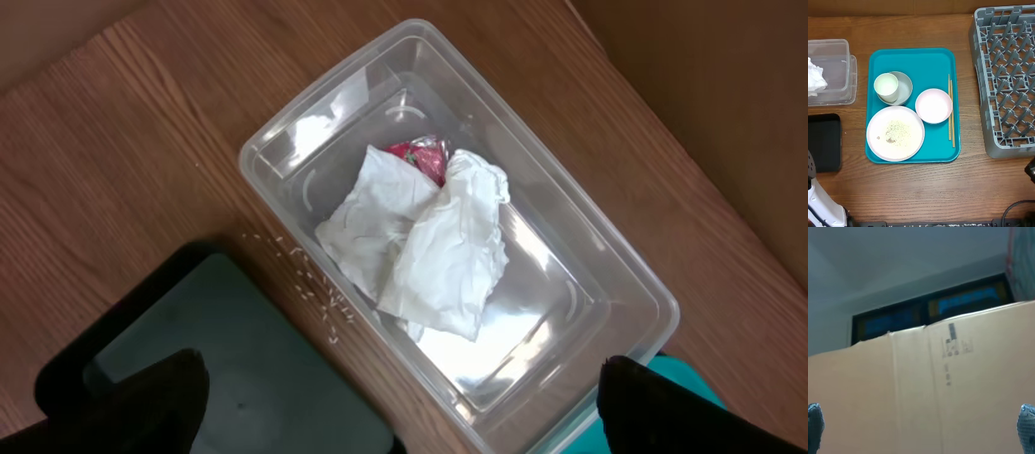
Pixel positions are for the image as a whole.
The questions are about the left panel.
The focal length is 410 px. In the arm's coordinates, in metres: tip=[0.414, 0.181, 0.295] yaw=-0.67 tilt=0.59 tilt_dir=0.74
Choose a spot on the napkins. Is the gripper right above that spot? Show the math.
Napkins: pixel (429, 240)
Spot straight below the gripper: (371, 306)
Error right in the picture ≈ 0.047 m
Error up in the picture ≈ 0.053 m
Picture right, in the arm's axes = (cos(yaw), sin(yaw)) = (cos(-0.67), sin(-0.67)) = (0.784, -0.621)
Picture up, in the arm's axes = (-sin(yaw), cos(yaw)) = (0.621, 0.784)
Move = error right × picture right + error up × picture up = 0.047 × (0.784, -0.621) + 0.053 × (0.621, 0.784) = (0.070, 0.012) m
New position = tip + move = (0.414, 0.181) + (0.070, 0.012) = (0.484, 0.193) m
Length of the move = √(0.070² + 0.012²) = 0.071 m
Lined up (within 0.02 m)? 0.071 ≥ 0.02, so no
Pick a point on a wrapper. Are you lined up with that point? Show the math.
Wrapper: pixel (423, 154)
Spot straight below the gripper: (371, 306)
Error right in the picture ≈ 0.048 m
Error up in the picture ≈ 0.139 m
Picture right, in the arm's axes = (cos(yaw), sin(yaw)) = (cos(-0.67), sin(-0.67)) = (0.784, -0.621)
Picture up, in the arm's axes = (-sin(yaw), cos(yaw)) = (0.621, 0.784)
Move = error right × picture right + error up × picture up = 0.048 × (0.784, -0.621) + 0.139 × (0.621, 0.784) = (0.124, 0.079) m
New position = tip + move = (0.414, 0.181) + (0.124, 0.079) = (0.538, 0.260) m
Length of the move = √(0.124² + 0.079²) = 0.147 m
Lined up (within 0.02 m)? 0.147 ≥ 0.02, so no
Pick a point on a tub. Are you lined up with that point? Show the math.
Tub: pixel (537, 321)
Spot straight below the gripper: (371, 306)
Error right in the picture ≈ 0.164 m
Error up in the picture ≈ -0.019 m
Picture right, in the arm's axes = (cos(yaw), sin(yaw)) = (cos(-0.67), sin(-0.67)) = (0.784, -0.621)
Picture up, in the arm's axes = (-sin(yaw), cos(yaw)) = (0.621, 0.784)
Move = error right × picture right + error up × picture up = 0.164 × (0.784, -0.621) + (-0.019) × (0.621, 0.784) = (0.117, -0.117) m
New position = tip + move = (0.414, 0.181) + (0.117, -0.117) = (0.531, 0.064) m
Length of the move = √(0.117² + (-0.117)²) = 0.165 m
Lined up (within 0.02 m)? 0.165 ≥ 0.02, so no
